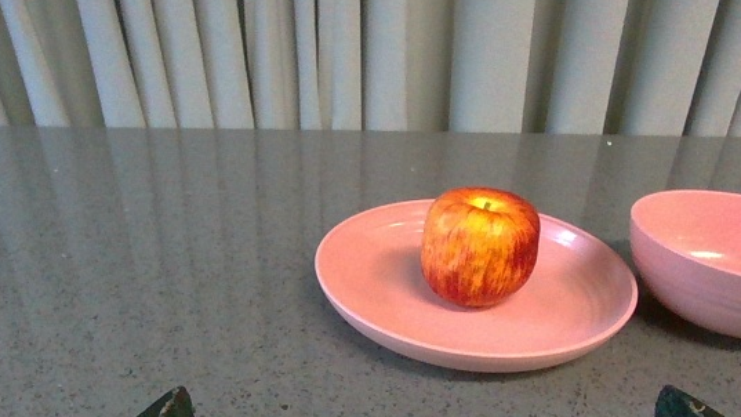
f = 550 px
- Estimate how far the plate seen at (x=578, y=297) sits to the left or right of the gripper tips. In cm, please. Digits only. Count right as positive.
= 12.5
- what's the side-to-side gap from the fingers to the apple
In cm, please. Digits only. Count right as positive.
= 5.4
- Find: distance between gripper tips and the bowl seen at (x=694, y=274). In cm, please. Digits only.
= 25.7
